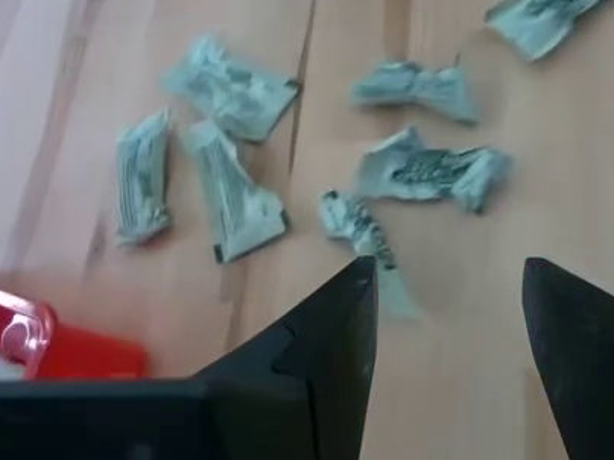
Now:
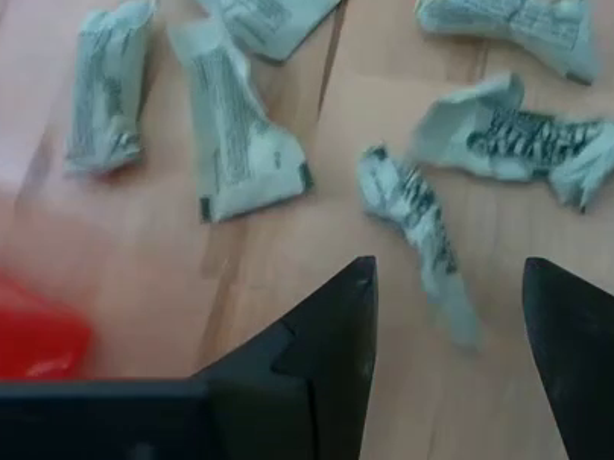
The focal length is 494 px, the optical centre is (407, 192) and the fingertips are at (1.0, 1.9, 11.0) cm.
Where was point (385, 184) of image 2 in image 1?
[338, 215]
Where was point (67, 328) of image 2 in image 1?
[128, 353]
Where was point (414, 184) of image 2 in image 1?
[357, 211]
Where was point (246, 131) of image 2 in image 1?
[241, 194]
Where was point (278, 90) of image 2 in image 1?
[260, 162]
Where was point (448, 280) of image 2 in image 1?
[387, 273]
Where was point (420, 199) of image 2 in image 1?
[362, 221]
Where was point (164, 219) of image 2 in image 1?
[190, 265]
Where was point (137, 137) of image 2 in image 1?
[165, 210]
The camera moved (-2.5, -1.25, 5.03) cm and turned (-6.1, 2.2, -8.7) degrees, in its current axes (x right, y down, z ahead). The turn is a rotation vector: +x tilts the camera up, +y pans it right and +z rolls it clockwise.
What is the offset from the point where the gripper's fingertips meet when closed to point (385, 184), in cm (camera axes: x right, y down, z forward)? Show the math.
Same point in image 1: (338, 215)
Lens distortion: small
Corrected for the turn = (338, 215) rotated by (6.1, -2.2, 8.7) degrees = (320, 150)
Parallax in x = 320 − 385 = -65 px
Pixels from centre = 320 − 407 = -87 px
Depth = (focal length × move right − pixels from centre × move ahead) / parallax = (494 × (-2.5) − (-87) × 5.03) / (-65) = (-1235 − (-437.61)) / (-65) = -797.39 / (-65) = 12.3 cm
Right of the camera = (x − centre x) × depth / focal length = (385 − 407) × 12.3 / 494 = -0.5 cm
Down from the camera = (y − centre y) × depth / focal length = (184 − 192) × 12.3 / 494 = -0.2 cm
Offset = (right, down, depth) − fingertips = (-0.5, -0.2, 12.3) − (1.0, 1.9, 11.0) = (-1.5, -2.1, 1.3) cm
Between the fingers? no
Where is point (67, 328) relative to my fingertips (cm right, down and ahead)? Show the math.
Same point in image 1: (128, 353)
Lens distortion: small
Corrected for the turn = (128, 353) rotated by (6.1, -2.2, 8.7) degrees = (92, 255)
Parallax in y = 255 − 328 = -73 px
Pixels from centre = 255 − 192 = 63 px
Depth = (focal length × move down − pixels from centre × move ahead) / parallax = (494 × (-1.25) − 63 × 5.03) / (-73) = (-617.5 − 316.89) / (-73) = -934.39 / (-73) = 12.8 cm
Right of the camera = (x − centre x) × depth / focal length = (67 − 407) × 12.8 / 494 = -8.8 cm
Down from the camera = (y − centre y) × depth / focal length = (328 − 192) × 12.8 / 494 = 3.5 cm
Offset = (right, down, depth) − fingertips = (-8.8, 3.5, 12.8) − (1.0, 1.9, 11.0) = (-9.8, 1.6, 1.8) cm
Between the fingers? no
